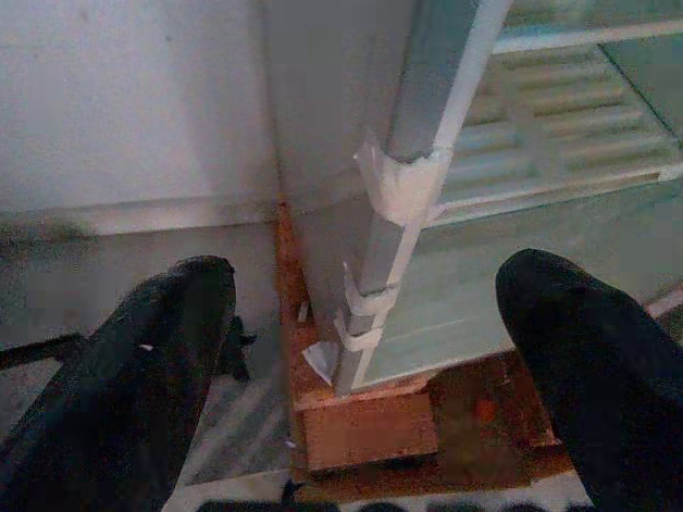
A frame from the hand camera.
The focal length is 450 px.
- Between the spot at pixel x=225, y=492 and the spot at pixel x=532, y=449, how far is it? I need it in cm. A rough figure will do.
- The distance is about 49 centimetres.
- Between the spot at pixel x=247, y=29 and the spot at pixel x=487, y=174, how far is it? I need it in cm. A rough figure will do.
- The distance is about 40 centimetres.
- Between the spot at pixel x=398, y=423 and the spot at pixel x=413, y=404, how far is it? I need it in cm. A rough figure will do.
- The distance is about 4 centimetres.
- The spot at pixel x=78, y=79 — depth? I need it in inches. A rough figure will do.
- 24 inches, roughly.
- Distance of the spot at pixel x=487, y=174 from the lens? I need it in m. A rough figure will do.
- Roughly 0.38 metres from the viewpoint.
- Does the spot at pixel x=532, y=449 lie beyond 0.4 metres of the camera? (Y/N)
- Y
